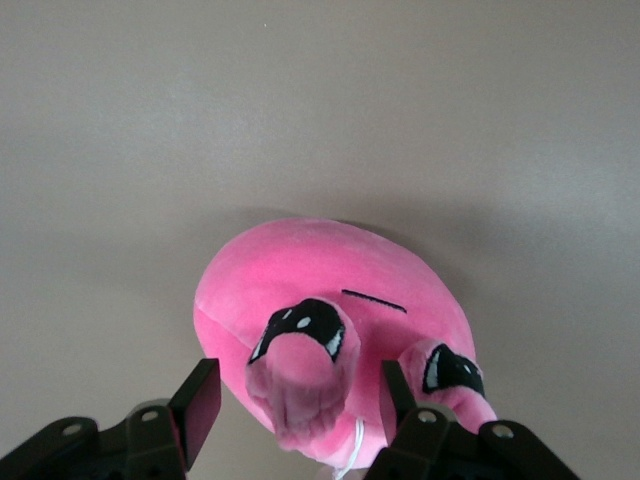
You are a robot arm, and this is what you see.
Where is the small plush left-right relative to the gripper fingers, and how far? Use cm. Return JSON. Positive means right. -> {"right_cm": 0.4}
